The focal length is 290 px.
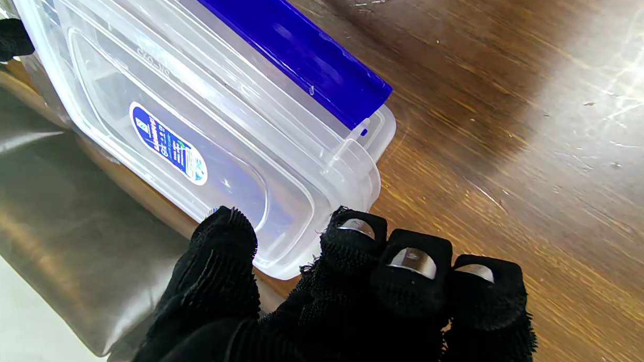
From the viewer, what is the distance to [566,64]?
0.105 metres

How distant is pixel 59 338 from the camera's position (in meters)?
0.350

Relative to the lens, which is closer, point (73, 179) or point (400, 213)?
point (400, 213)

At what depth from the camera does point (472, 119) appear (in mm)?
134

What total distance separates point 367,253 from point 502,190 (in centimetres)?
9.1

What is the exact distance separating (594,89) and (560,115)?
0.013 metres

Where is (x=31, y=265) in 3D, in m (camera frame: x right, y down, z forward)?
(-0.410, 0.119, 0.388)

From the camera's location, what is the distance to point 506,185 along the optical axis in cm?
14.3

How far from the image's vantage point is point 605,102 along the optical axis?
4.11 inches

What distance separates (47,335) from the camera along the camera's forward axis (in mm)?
348

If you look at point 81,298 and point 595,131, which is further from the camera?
point 81,298

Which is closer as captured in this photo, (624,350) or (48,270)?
(624,350)

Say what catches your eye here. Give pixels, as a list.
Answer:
- blue clip (301,50)

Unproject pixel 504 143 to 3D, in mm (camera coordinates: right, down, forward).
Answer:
(84, -17, 132)

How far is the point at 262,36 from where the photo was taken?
0.115 meters

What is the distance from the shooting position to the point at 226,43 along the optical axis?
0.113 meters

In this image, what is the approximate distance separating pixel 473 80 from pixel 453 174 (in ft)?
0.166
